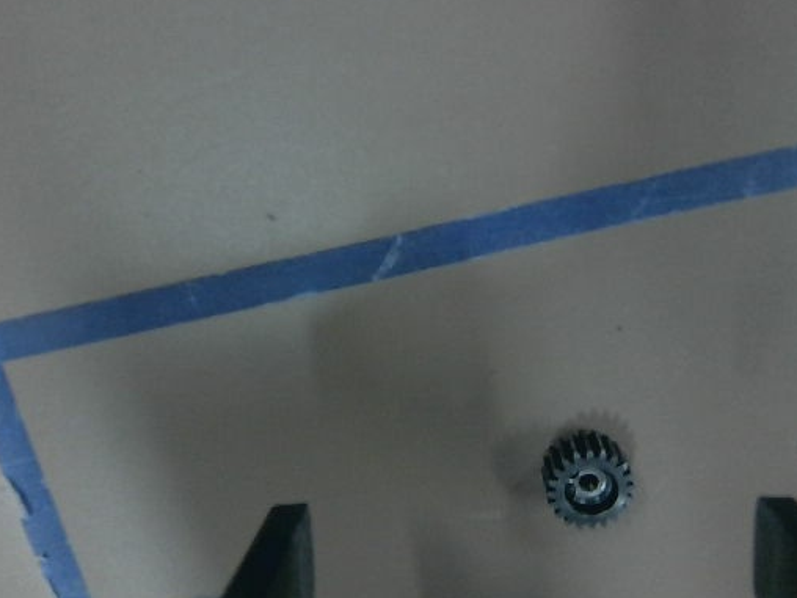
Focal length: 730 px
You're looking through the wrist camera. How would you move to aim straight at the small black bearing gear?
16mm to the right, 1mm up.
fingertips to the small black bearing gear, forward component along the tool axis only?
22mm.
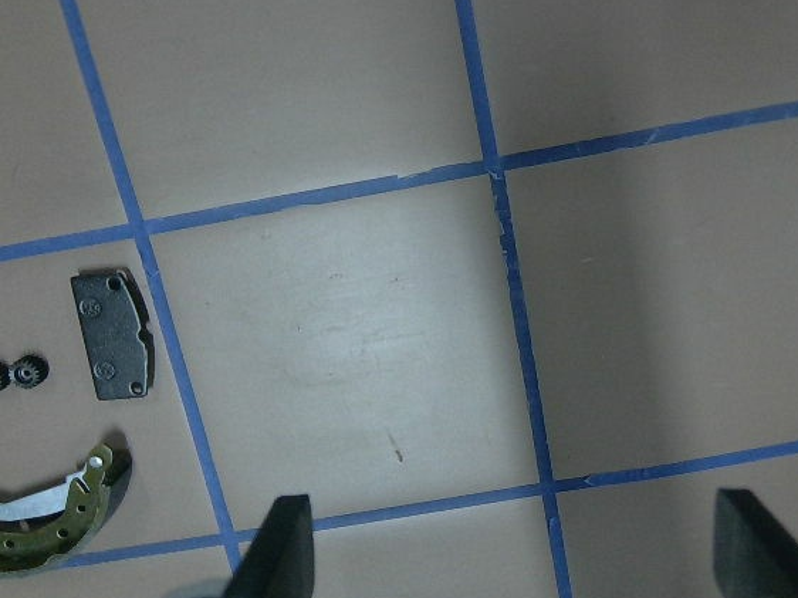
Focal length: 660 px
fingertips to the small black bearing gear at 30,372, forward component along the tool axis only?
291mm.
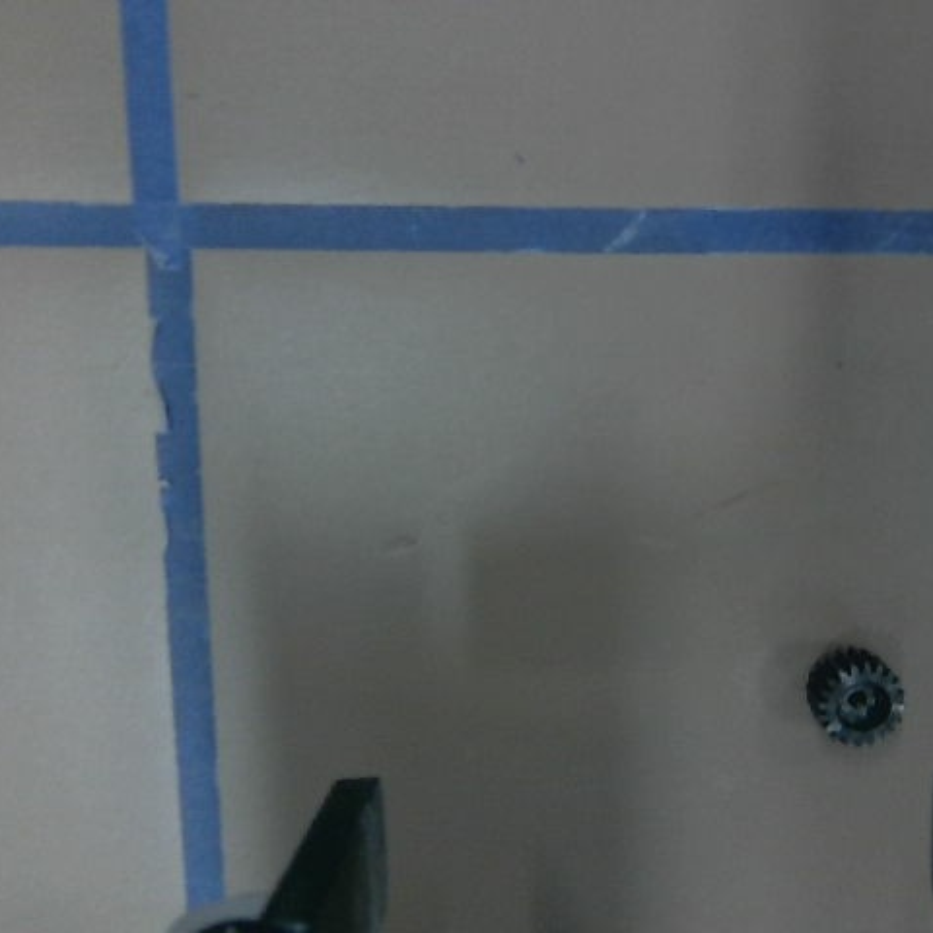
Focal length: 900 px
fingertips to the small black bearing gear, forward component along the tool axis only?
62mm.
